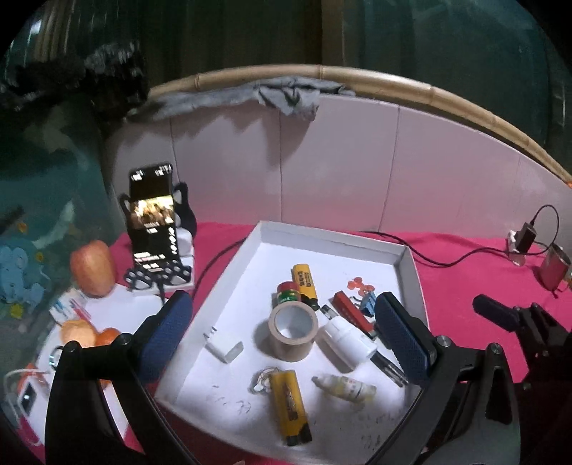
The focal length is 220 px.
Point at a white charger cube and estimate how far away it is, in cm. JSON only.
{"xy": [223, 347], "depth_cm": 19.6}
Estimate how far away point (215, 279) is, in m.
0.307
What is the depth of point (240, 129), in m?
0.325
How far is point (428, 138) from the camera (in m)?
0.300
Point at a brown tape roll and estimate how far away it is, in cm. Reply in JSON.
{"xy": [293, 332], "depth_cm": 21.6}
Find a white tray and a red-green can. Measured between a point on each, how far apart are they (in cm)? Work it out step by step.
White tray: pixel (404, 258), depth ~ 31.2 cm
Red-green can: pixel (287, 292), depth ~ 25.6 cm
Gap in the image plane ~ 19.0 cm
Depth gap = 31.2 - 25.6 = 5.6 cm
Straight-line distance = sqrt(gap in the image plane**2 + depth gap**2) = sqrt(19.0**2 + 5.6**2) = 19.8 cm
